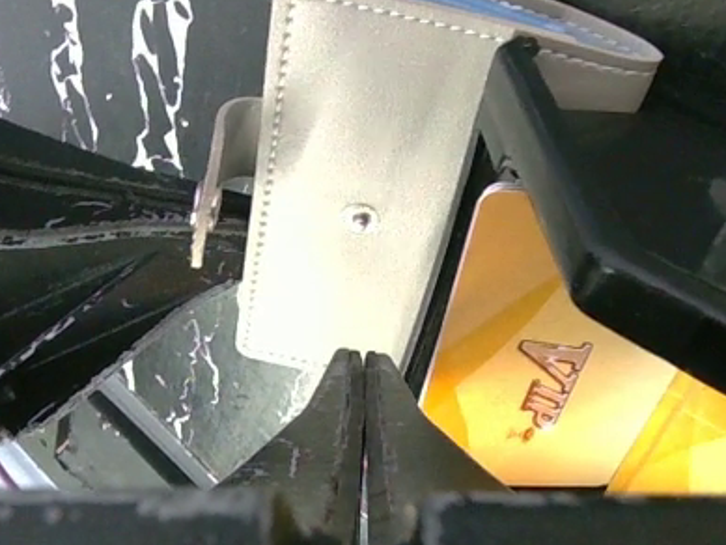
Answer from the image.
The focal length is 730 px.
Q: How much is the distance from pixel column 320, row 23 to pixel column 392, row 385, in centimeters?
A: 6.9 cm
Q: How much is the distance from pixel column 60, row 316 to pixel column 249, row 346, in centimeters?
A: 5.0 cm
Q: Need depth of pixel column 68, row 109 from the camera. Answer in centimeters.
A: 28.3 cm
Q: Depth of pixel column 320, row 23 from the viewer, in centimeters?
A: 13.8 cm
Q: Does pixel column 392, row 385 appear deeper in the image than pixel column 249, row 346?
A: no
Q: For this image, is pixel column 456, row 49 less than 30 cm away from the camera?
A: yes
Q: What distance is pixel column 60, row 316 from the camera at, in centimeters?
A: 16.1 cm
